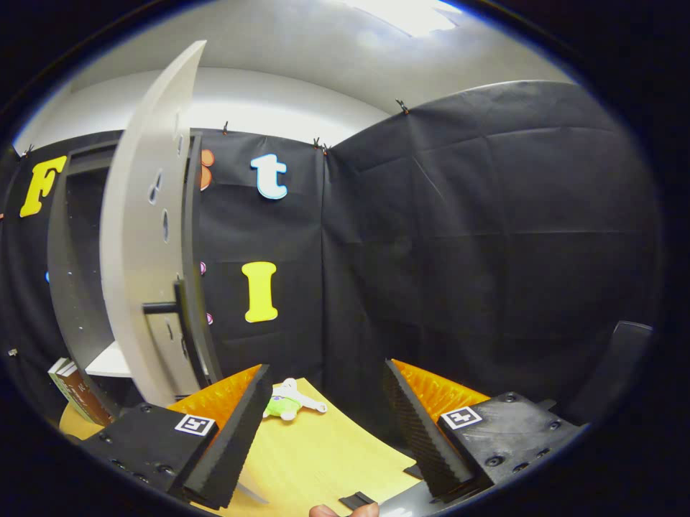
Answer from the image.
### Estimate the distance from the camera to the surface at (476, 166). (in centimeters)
I'd say 66 centimeters.

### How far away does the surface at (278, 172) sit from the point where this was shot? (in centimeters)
Roughly 104 centimeters.

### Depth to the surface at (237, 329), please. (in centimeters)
89 centimeters.

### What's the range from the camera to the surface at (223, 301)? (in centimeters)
About 87 centimeters from the camera.

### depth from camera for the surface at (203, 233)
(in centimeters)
Roughly 84 centimeters.

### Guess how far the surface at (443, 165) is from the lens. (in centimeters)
It's 76 centimeters away.

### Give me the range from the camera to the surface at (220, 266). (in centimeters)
87 centimeters.

